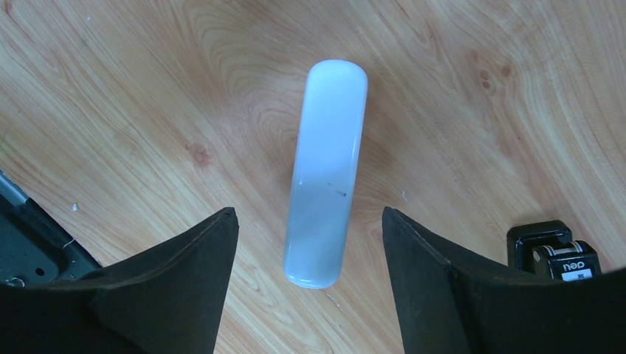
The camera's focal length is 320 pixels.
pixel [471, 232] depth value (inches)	7.6
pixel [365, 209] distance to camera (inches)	7.7
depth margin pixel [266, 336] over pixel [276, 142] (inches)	1.8
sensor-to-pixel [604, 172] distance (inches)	6.9
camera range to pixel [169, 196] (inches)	8.0
